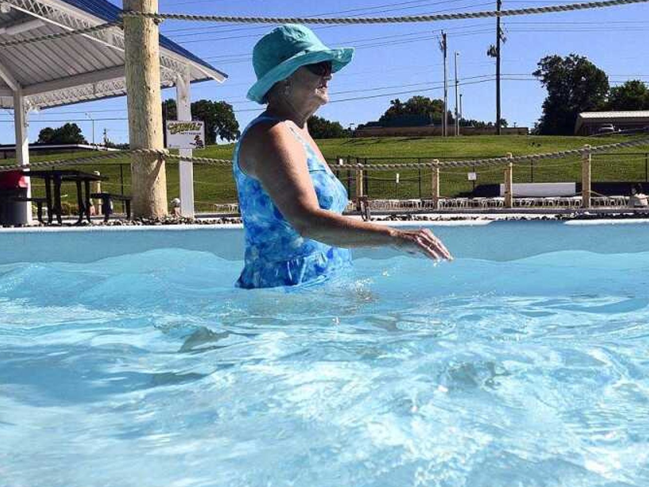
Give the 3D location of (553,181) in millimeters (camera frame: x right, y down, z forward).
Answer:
(10751, -2969, 43474)

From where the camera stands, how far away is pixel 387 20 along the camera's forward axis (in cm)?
646

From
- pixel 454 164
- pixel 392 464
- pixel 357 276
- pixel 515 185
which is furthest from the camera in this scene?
pixel 515 185

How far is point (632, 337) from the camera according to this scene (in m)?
2.98

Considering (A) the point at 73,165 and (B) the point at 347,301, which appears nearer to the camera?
(B) the point at 347,301

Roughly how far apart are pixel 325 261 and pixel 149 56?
13.4 ft

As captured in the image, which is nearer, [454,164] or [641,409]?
[641,409]

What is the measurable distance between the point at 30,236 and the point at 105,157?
0.76 meters

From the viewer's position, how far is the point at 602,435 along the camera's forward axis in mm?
1997

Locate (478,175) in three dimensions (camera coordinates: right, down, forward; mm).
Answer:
(7901, -3456, 47827)

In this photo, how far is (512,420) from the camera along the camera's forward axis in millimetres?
2122

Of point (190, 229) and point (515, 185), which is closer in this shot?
point (190, 229)

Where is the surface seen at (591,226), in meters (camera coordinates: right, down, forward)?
(1.63, -0.11, 5.61)

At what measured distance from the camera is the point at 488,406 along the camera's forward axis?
87.6 inches

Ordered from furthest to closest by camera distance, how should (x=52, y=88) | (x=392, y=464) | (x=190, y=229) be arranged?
(x=52, y=88)
(x=190, y=229)
(x=392, y=464)

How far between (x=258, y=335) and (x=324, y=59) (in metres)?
0.90

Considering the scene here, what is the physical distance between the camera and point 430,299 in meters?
4.27

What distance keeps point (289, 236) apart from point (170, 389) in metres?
0.80

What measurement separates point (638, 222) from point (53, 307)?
326cm

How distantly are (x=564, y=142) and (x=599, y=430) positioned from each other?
183 ft

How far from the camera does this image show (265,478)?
5.89ft

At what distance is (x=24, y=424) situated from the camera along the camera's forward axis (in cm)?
240

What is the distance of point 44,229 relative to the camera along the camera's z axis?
665 cm
